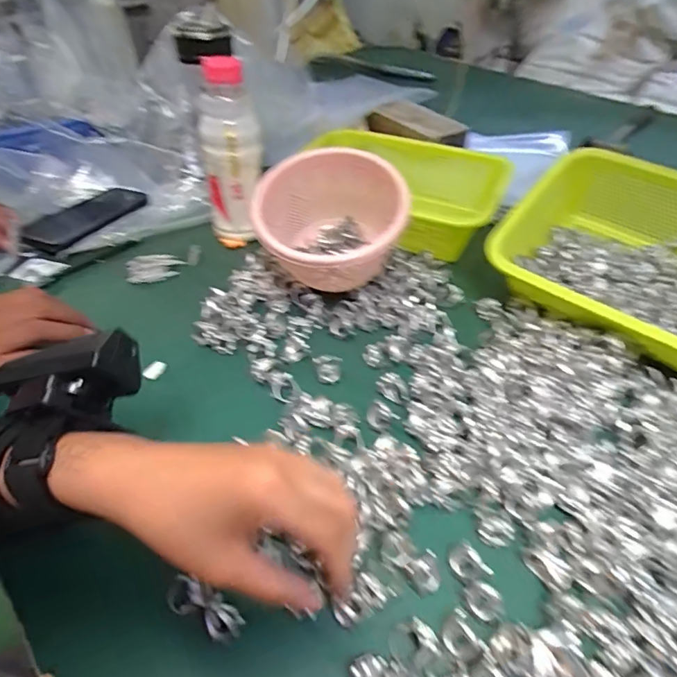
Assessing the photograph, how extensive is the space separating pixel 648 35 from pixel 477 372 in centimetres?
165.9

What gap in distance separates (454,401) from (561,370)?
9.7cm

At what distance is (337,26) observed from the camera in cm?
176.6

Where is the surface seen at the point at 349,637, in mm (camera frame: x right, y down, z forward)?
(6, 177, 268)

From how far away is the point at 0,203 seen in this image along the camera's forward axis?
0.602 m

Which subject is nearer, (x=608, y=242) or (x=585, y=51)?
(x=608, y=242)

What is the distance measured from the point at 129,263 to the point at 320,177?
246 millimetres

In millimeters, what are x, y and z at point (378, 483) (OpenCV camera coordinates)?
(29, 108, 338)

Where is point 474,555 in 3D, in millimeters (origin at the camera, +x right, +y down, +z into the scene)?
(86, 137, 288)

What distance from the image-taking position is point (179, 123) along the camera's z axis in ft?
2.211

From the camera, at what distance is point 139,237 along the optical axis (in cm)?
58.5

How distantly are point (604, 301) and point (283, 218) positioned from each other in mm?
329

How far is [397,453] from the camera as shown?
343 mm

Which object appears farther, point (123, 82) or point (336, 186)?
point (123, 82)

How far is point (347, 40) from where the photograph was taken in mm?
1875

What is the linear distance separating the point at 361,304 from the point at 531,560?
0.278m

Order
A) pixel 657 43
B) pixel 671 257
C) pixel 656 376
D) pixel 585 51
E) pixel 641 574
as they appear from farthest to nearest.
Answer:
pixel 585 51 → pixel 657 43 → pixel 671 257 → pixel 656 376 → pixel 641 574

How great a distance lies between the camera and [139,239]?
0.584 m

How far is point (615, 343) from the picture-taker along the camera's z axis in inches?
16.05

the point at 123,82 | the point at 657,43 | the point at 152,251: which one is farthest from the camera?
the point at 657,43

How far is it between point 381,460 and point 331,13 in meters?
1.852

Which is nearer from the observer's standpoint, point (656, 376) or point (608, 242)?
point (656, 376)

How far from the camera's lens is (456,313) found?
503mm
